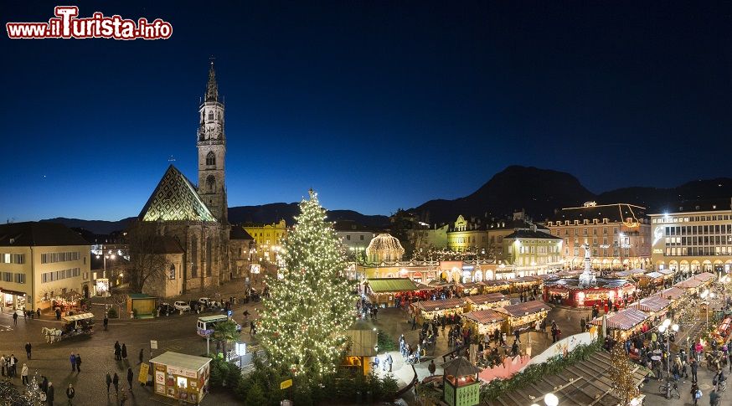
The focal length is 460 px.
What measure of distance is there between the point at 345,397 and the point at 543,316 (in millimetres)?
18966

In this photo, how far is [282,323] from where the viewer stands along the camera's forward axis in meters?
19.2

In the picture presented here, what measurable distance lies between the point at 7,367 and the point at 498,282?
40152 mm

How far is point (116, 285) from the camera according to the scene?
53219mm

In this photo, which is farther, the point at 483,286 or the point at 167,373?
the point at 483,286

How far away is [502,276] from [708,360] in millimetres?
36729

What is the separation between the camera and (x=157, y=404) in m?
18.3

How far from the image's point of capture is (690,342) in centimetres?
2983

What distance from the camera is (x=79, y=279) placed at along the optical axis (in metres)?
44.0

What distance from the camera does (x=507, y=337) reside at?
99.7ft

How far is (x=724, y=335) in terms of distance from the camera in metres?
30.5

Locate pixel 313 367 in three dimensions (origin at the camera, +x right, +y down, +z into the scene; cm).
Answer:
(-222, 699, 1959)

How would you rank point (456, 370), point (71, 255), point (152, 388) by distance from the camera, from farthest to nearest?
point (71, 255)
point (152, 388)
point (456, 370)

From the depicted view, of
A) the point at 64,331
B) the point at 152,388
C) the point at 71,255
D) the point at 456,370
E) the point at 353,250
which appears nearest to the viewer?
the point at 456,370

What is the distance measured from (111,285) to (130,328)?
24.9 m

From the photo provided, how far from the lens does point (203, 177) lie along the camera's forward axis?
2771 inches

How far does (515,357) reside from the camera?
21.0m

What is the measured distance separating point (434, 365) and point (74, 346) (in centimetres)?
2052

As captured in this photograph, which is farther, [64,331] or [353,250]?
[353,250]

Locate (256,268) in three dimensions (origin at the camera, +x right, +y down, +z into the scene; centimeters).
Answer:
(-1409, 842, 5962)

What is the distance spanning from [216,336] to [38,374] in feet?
26.0

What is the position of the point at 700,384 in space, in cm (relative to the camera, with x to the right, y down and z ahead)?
(1724, 936, 2383)

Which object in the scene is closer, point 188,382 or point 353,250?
point 188,382
